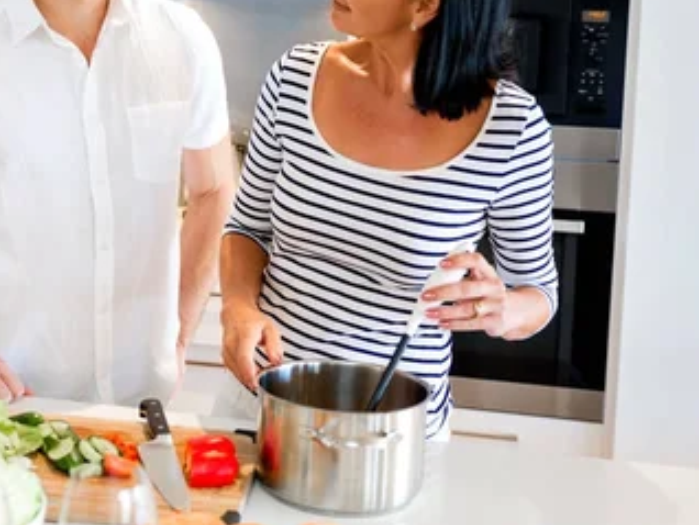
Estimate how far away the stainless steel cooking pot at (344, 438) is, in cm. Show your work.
Opposite edges: (258, 438), (427, 438)
True size across the line of sight ≈ 17.5 cm
Size in the image = 427 - 258 = 169 px
Focal length ≈ 1180 px
Depth = focal length * true size / size in the image = 1180 * 17.5 / 169 = 122.2 cm
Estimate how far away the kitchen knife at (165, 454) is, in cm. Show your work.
Opposite edges: (144, 399), (178, 510)
True size across the line of sight ≈ 12.8 cm
Size in the image = sqrt((178 - 144)^2 + (510 - 399)^2) = 116 px
Depth = focal length * true size / size in the image = 1180 * 12.8 / 116 = 130.2 cm
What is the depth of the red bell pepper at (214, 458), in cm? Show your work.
Opposite edges: (183, 461), (239, 461)
True size across the line of sight ≈ 6.1 cm
Size in the image = 239 - 183 = 56 px
Depth = focal length * true size / size in the image = 1180 * 6.1 / 56 = 128.5 cm
